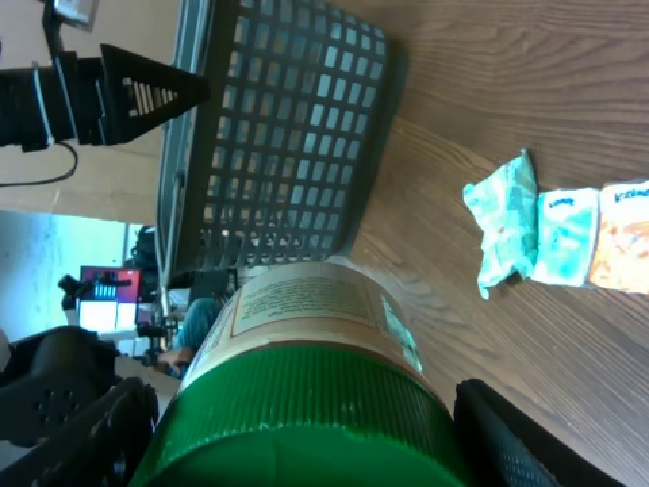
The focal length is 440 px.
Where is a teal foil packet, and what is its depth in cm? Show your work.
Pixel: (567, 204)
Edge pixels: (563, 284), (570, 189)
Span in the image = √((570 - 563)² + (284 - 189)²) = 95 px
True span ≈ 7.3 cm
Depth = focal length × true span / span in the image = 440 × 7.3 / 95 = 33.8 cm
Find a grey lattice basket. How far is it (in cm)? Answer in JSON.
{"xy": [272, 153], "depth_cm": 55.6}
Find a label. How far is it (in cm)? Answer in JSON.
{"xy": [311, 302], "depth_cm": 9.9}
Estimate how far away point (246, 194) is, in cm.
56.8
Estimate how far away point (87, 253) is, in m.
3.105
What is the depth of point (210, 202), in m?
0.550
